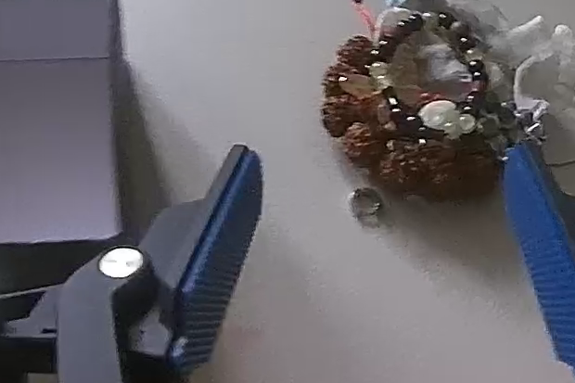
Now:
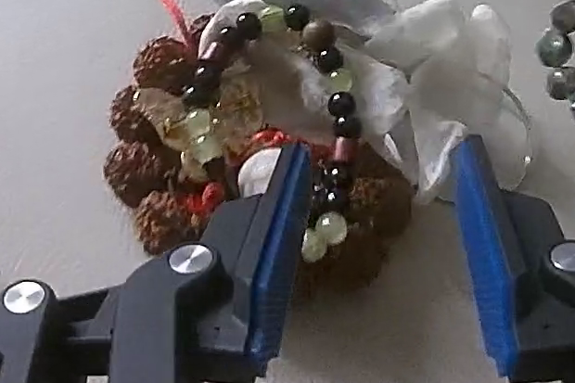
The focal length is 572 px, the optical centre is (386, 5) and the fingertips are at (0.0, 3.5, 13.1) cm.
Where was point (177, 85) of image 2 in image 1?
[368, 66]
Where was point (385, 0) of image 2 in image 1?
[502, 22]
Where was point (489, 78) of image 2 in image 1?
[564, 83]
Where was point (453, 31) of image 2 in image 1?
[543, 43]
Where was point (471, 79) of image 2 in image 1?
[553, 82]
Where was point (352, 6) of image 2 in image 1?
[483, 25]
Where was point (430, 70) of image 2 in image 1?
[527, 69]
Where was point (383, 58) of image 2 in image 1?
[498, 61]
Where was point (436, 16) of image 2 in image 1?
[532, 33]
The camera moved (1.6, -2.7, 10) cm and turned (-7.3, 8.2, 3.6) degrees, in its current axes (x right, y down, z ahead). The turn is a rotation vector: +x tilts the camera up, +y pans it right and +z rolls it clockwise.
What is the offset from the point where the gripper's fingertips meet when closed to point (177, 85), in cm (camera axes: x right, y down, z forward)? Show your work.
Match in image 1: (368, 66)
Lens distortion: too large to triangulate
Estimated depth ≈ 15.4 cm
Right of the camera ≈ -6.0 cm
Down from the camera ≈ 2.3 cm
Offset = (right, down, depth) − fingertips = (-6.0, 2.3, 15.4) − (0.0, 3.5, 13.1) = (-6.0, -1.2, 2.3) cm
Between the fingers? no
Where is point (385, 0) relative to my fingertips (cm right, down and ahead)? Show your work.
Match in image 1: (502, 22)
Lens distortion: small
Corrected for the turn = (502, 22) rotated by (7.3, -8.2, -3.6) degrees = (417, -55)
Parallax in y = -55 − 0 = -55 px
Pixels from centre = -55 − 5 = -60 px
Depth = (focal length × move down − pixels from centre × move ahead) / parallax = (572 × (-2.7) − (-60) × 10) / (-55) = (-1544.4 − (-600)) / (-55) = -944.4 / (-55) = 17.2 cm
Right of the camera = (x − centre x) × depth / focal length = (385 − 386) × 17.2 / 572 = 0.0 cm
Down from the camera = (y − centre y) × depth / focal length = (0 − 5) × 17.2 / 572 = -0.2 cm
Offset = (right, down, depth) − fingertips = (0.0, -0.2, 17.2) − (0.0, 3.5, 13.1) = (0.0, -3.7, 4.1) cm
Between the fingers? no
